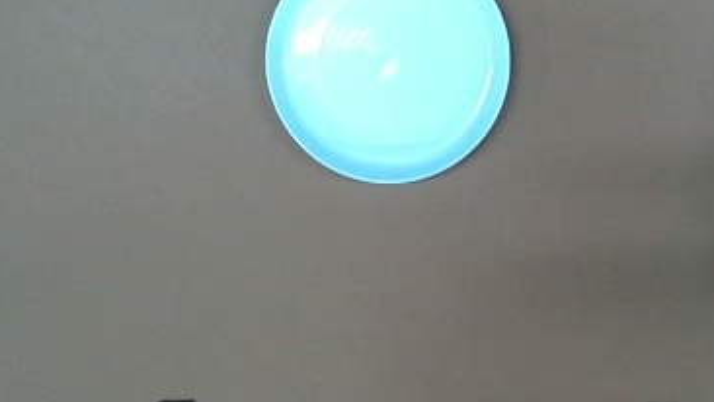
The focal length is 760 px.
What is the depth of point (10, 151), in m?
0.590
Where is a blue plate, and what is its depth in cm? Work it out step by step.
Pixel: (387, 36)
Edge pixels: (266, 60), (510, 60)
Size in pixels = 510 - 266 = 244 px
Actual size ≈ 18.5 cm
Distance = focal length * actual size / size in pixels = 760 * 18.5 / 244 = 57.6 cm
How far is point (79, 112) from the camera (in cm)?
58.8
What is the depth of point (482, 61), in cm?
58.4
